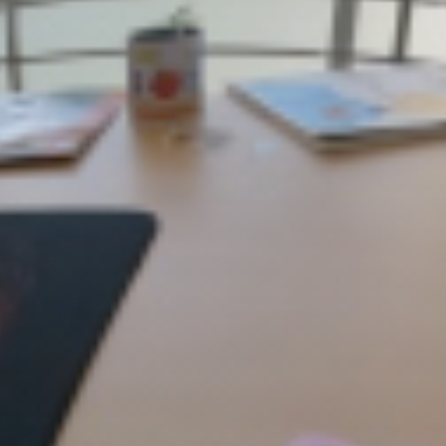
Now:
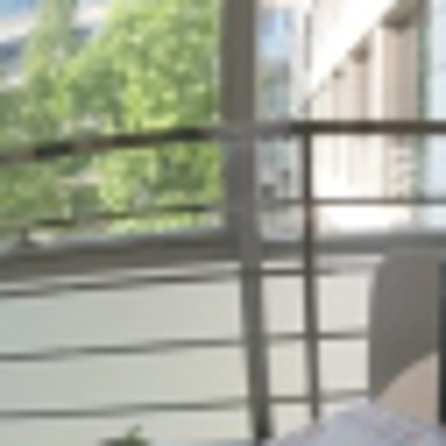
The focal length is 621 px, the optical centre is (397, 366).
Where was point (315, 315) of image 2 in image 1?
[404, 39]
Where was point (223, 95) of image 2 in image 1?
out of view
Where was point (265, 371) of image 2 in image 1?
hidden
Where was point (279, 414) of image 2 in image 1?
hidden
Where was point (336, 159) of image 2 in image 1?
out of view
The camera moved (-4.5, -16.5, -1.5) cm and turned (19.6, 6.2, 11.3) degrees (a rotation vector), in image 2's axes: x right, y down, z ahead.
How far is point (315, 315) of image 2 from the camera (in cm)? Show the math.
In image 1: (404, 39)
Lens distortion: too large to triangulate
Estimated depth: about 185.7 cm
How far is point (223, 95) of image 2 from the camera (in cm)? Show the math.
In image 1: out of view, so can't triangulate
Estimated depth: about 165.5 cm
